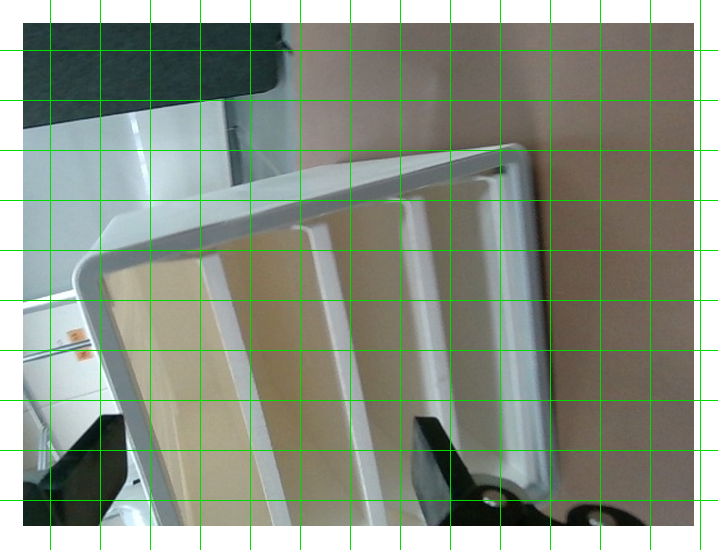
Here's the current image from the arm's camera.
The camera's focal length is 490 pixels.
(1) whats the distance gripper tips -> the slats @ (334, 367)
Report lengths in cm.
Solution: 16.3 cm
